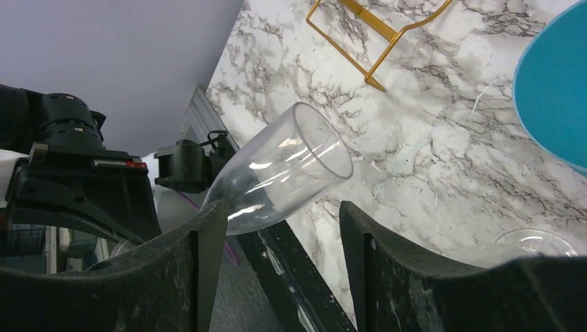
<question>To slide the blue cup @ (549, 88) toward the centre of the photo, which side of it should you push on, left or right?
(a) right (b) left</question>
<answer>a</answer>
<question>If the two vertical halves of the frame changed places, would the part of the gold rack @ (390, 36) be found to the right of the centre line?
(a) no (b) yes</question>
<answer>a</answer>
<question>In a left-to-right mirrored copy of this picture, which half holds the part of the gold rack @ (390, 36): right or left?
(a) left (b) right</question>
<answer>a</answer>
